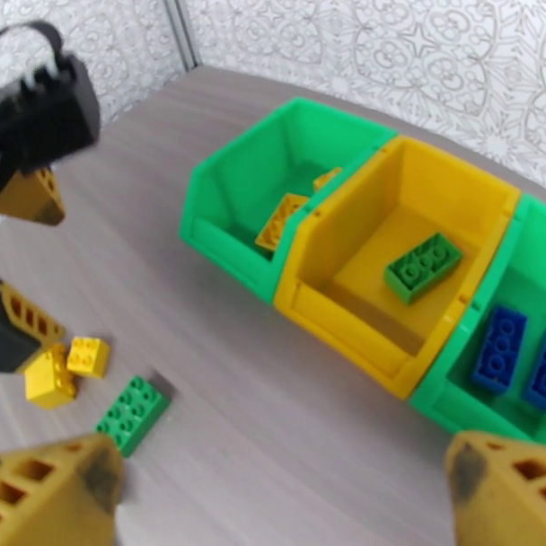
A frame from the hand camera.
Is there more horizontal room between the green lego located at (421, 265) and the left edge of the photo than between it and the right edge? yes
Judged from the camera's view, is the sentence 'the green lego located at (421, 265) is not on the gripper's left' false or true? true
